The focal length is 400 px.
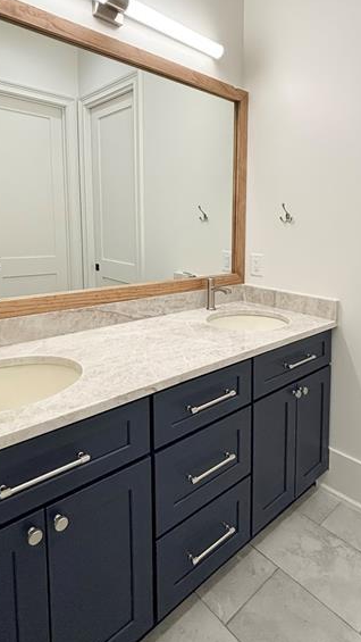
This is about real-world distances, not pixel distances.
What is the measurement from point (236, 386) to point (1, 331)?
794 mm

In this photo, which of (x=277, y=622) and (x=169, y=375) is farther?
(x=277, y=622)

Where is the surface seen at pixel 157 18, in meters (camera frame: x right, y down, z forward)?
(-0.09, -1.16, 1.49)

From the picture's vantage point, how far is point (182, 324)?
1.67m

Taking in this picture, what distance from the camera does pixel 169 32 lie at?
1556 millimetres

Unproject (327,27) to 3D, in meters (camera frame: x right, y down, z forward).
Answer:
(0.60, -1.21, 1.65)

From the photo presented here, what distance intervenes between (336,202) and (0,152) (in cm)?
133

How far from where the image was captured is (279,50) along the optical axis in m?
1.82

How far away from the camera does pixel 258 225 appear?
204 centimetres

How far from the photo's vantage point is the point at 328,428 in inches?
75.9

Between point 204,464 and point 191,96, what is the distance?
1.56 meters

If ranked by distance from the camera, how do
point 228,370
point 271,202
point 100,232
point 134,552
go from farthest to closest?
point 271,202 → point 100,232 → point 228,370 → point 134,552

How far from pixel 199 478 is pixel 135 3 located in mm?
1654

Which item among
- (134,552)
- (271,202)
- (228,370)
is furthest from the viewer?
(271,202)

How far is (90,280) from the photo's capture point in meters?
1.54

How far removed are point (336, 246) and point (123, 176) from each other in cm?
95

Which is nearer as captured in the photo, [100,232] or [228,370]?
[228,370]

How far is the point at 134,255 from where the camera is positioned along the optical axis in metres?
1.70

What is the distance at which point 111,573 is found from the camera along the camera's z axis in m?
1.05

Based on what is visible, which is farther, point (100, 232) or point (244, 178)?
point (244, 178)

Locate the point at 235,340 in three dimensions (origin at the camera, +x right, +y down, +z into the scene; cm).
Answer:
(19, 7, 146)

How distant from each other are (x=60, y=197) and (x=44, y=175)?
0.09 meters

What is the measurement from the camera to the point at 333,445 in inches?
76.3
